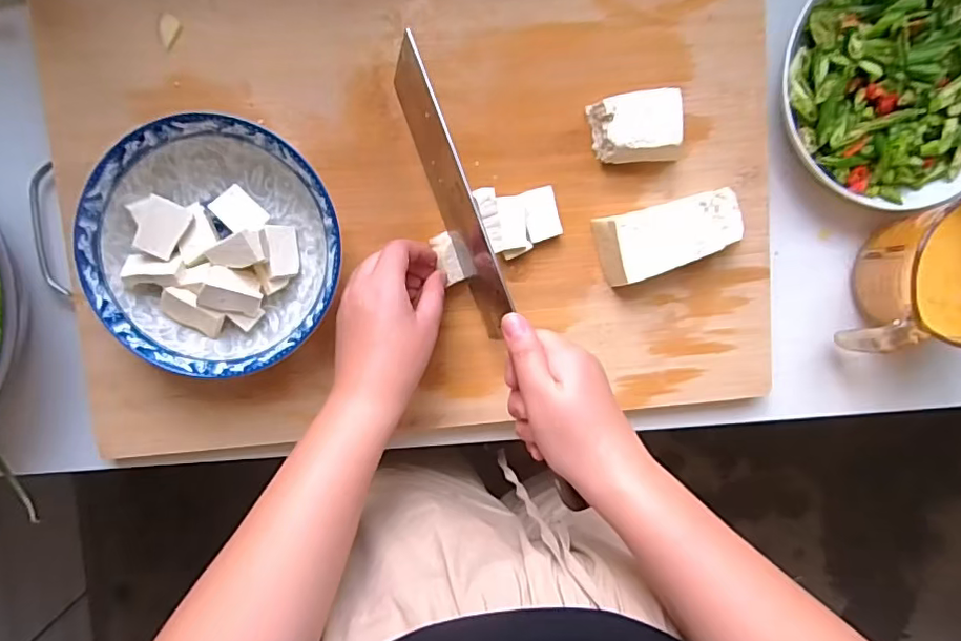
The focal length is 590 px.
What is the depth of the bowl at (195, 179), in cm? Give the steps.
Edge pixels: (73, 246), (342, 246)
Actual size ≈ 20.0 cm
Size in the image = 342 - 73 = 269 px
Depth = focal length * actual size / size in the image = 590 * 20.0 / 269 = 43.9 cm
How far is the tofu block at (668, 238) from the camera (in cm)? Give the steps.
Edge pixels: (598, 256), (742, 219)
Actual size ≈ 11.9 cm
Size in the image = sqrt((742 - 598)^2 + (256 - 219)^2) = 149 px
Depth = focal length * actual size / size in the image = 590 * 11.9 / 149 = 47.1 cm
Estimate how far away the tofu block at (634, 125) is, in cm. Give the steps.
Edge pixels: (586, 121), (684, 121)
Actual size ≈ 7.6 cm
Size in the image = 684 - 586 = 98 px
Depth = focal length * actual size / size in the image = 590 * 7.6 / 98 = 45.8 cm
